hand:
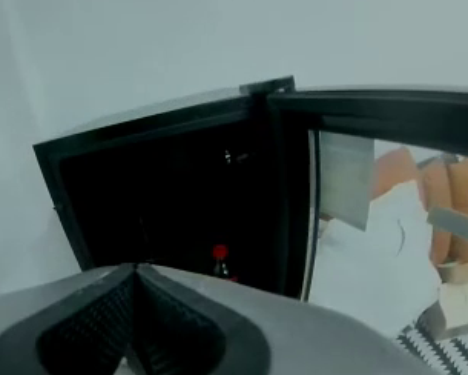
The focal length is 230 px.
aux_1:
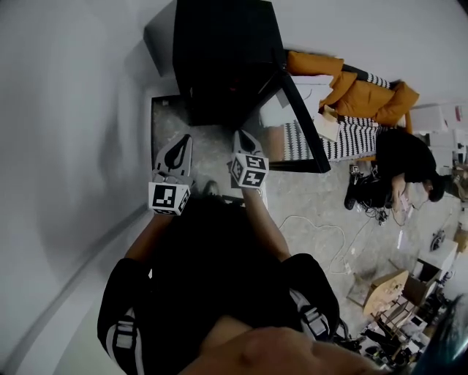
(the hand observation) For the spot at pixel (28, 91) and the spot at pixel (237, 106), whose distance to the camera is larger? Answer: The spot at pixel (28, 91).
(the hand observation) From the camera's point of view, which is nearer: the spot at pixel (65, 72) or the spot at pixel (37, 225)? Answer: The spot at pixel (65, 72).
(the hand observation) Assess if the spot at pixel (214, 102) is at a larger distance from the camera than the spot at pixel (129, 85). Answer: Nope.
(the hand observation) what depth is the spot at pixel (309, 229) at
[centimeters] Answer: About 34.0 cm.
